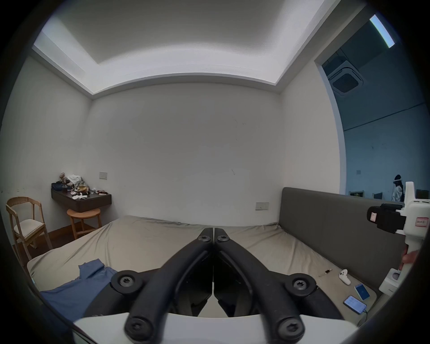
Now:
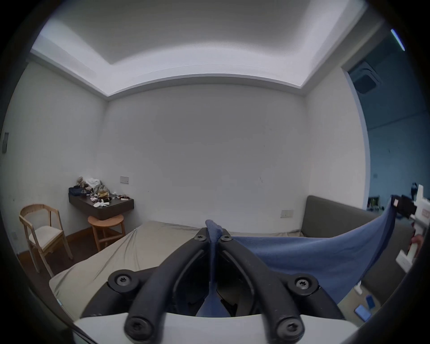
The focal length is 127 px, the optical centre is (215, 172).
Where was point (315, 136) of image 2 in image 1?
[289, 130]
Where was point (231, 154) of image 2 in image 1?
[204, 147]
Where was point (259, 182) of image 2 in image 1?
[232, 174]
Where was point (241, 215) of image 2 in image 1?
[215, 208]
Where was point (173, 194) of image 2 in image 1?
[148, 188]
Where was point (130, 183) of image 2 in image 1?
[108, 179]
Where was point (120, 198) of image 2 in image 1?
[98, 193]
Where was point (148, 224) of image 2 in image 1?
[124, 218]
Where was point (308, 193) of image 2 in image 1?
[283, 185]
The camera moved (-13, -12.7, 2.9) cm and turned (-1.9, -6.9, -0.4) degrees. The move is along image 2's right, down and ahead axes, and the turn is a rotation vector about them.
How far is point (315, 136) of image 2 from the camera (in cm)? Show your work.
In image 1: (289, 130)
Lens distortion: too large to triangulate
Estimated depth ≈ 121.6 cm
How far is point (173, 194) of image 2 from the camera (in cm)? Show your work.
In image 1: (148, 188)
Lens distortion: too large to triangulate
Estimated depth ≈ 146.8 cm
